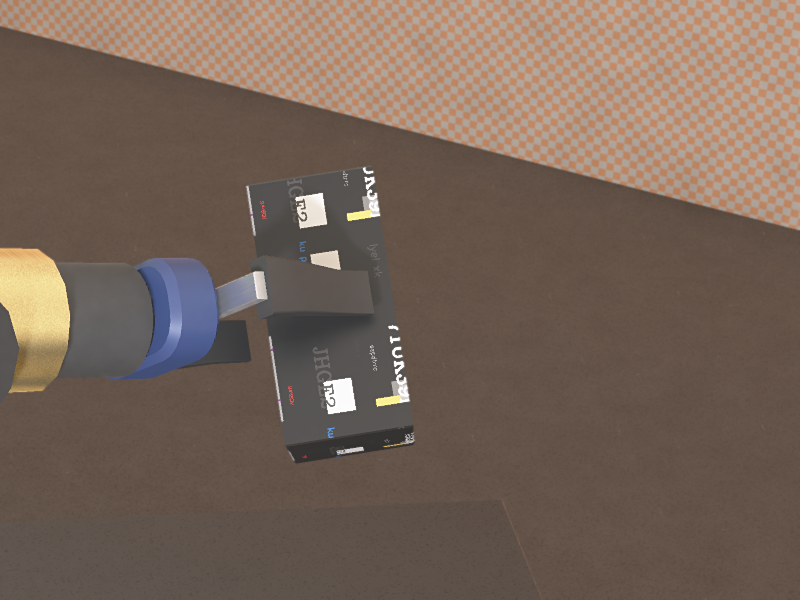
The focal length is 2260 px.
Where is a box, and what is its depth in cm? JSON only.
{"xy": [334, 354], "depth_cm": 106.7}
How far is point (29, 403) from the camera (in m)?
2.938
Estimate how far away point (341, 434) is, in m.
1.060
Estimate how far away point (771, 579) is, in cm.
266.8
